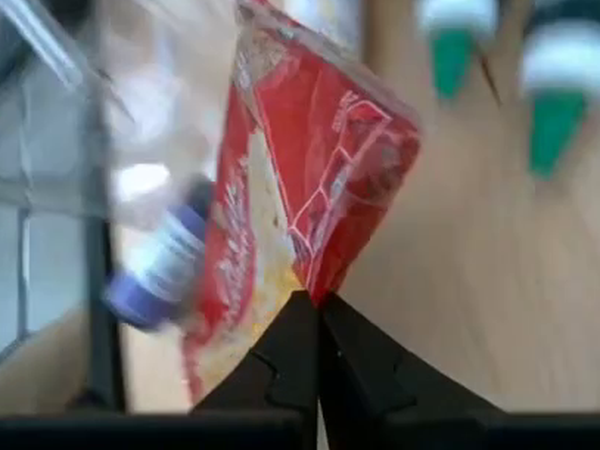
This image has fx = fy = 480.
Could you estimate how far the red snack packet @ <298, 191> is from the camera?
Approx. 10.6 centimetres
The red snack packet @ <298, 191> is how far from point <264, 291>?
Approx. 3.0 centimetres
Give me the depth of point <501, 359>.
Approx. 16.0 centimetres
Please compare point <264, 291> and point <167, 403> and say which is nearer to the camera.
Point <264, 291>
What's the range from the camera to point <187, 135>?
Approx. 28.4 centimetres
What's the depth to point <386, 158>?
Approx. 9.5 centimetres
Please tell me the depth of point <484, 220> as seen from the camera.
Approx. 17.5 centimetres
